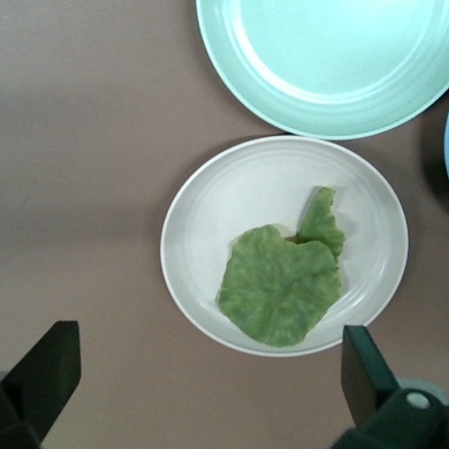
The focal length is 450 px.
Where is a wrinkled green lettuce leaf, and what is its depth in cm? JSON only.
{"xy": [280, 284], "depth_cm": 37.6}
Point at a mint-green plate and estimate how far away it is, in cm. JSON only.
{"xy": [344, 6], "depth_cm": 31.6}
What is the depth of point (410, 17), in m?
0.32
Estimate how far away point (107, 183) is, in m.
0.36
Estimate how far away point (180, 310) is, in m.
0.40
